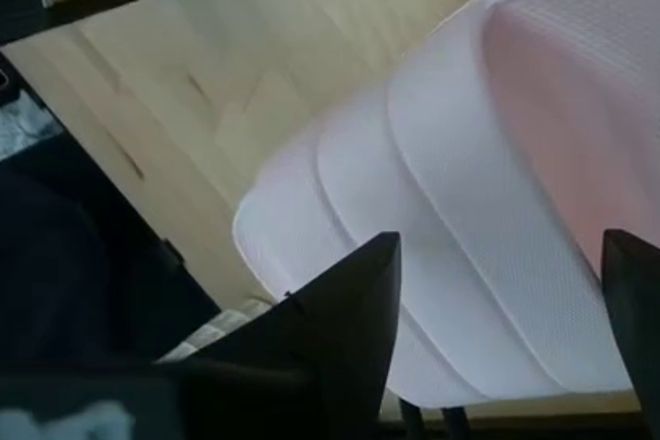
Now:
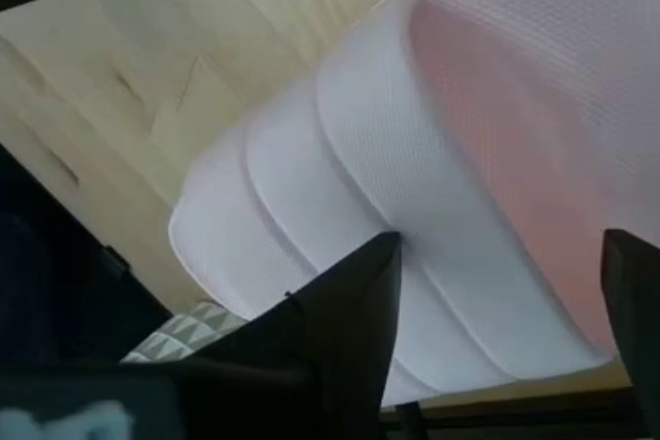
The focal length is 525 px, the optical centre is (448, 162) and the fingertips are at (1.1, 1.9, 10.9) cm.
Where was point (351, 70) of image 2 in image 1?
[429, 78]
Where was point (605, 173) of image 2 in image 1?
out of view
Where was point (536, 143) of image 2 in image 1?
[604, 155]
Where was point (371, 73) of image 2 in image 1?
[442, 80]
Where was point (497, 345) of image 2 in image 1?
[548, 351]
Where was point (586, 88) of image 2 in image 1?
[657, 101]
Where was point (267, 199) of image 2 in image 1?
[338, 199]
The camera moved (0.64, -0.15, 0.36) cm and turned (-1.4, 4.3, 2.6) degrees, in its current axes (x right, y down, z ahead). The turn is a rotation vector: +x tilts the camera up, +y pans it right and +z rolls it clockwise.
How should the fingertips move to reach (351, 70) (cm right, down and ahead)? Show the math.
Same point in image 1: (429, 78)
Lens distortion: small
With the camera's turn undone = (429, 78) rotated by (1.4, -4.3, -2.6) degrees = (385, 66)
Parallax in x = 385 − 351 = 34 px
Pixels from centre = 385 − 448 = -63 px
Depth = (focal length × move right − pixels from centre × move ahead) ÷ parallax = (525 × 0.64 − (-63) × 0.36) ÷ 34 = (336 − (-22.68)) ÷ 34 = 358.68 ÷ 34 = 10.5 cm
Right of the camera = (x − centre x) × depth ÷ focal length = (351 − 448) × 10.5 ÷ 525 = -1.9 cm
Down from the camera = (y − centre y) × depth ÷ focal length = (70 − 162) × 10.5 ÷ 525 = -1.8 cm
From the fingertips = (right, down, depth) − fingertips = (-1.9, -1.8, 10.5) − (1.1, 1.9, 10.9) = (-3.0, -3.7, -0.4) cm
Between the fingers? no
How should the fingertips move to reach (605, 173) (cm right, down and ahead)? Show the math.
Same point in image 1: out of view, so can't triangulate
Depth ≈ 10.8 cm
Right of the camera = (x − centre x) × depth ÷ focal length = (605 − 448) × 10.8 ÷ 525 = 3.2 cm
Down from the camera = (y − centre y) × depth ÷ focal length = (173 − 162) × 10.8 ÷ 525 = 0.2 cm
From the fingertips = (right, down, depth) − fingertips = (3.2, 0.2, 10.8) − (1.1, 1.9, 10.9) = (2.1, -1.7, -0.1) cm
Between the fingers? maybe
